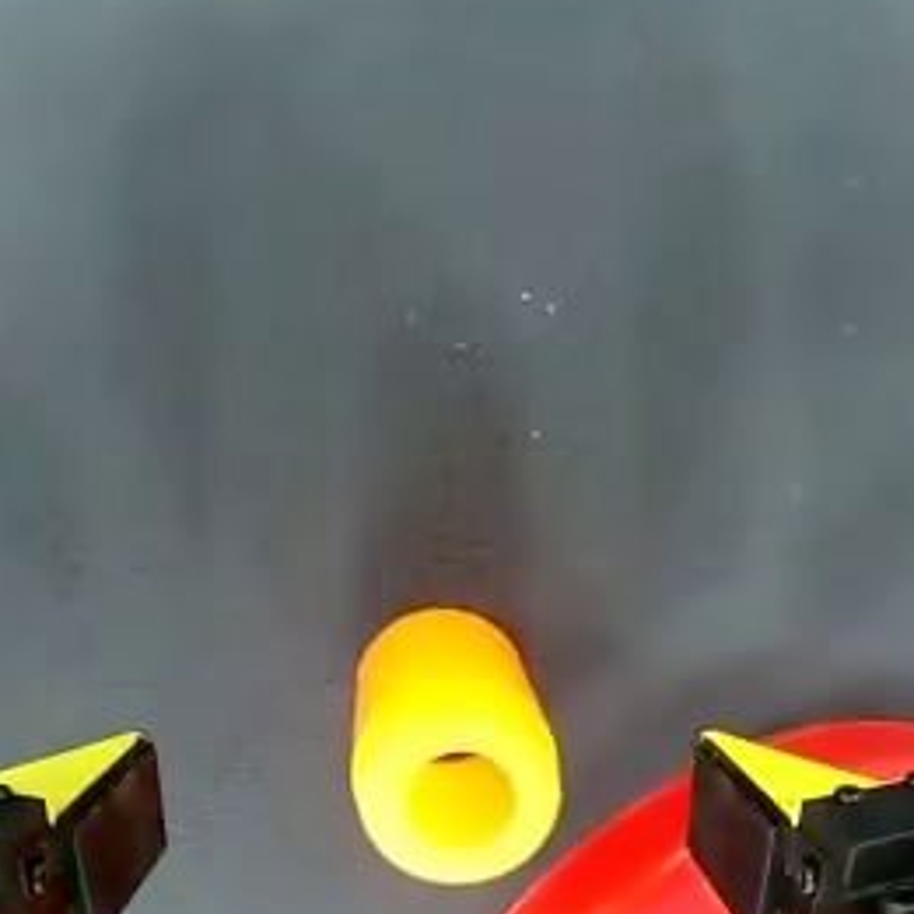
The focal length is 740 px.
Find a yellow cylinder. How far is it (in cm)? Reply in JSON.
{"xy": [460, 782], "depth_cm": 9.2}
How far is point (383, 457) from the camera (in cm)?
13.8
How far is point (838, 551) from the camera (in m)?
0.143
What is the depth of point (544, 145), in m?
0.139
